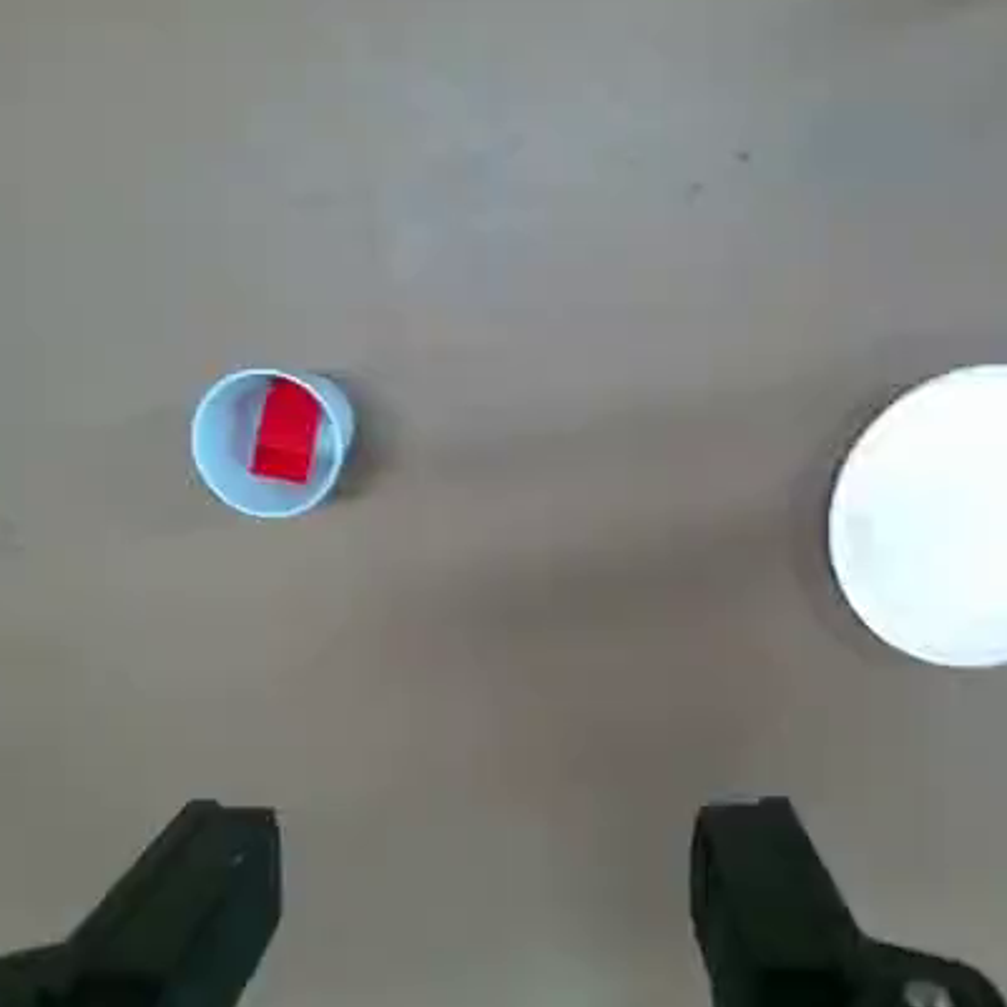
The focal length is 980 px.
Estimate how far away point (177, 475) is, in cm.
58.6
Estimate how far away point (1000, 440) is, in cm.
56.8
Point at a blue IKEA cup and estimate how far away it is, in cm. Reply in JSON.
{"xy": [222, 443], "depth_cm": 51.9}
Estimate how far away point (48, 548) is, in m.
0.598
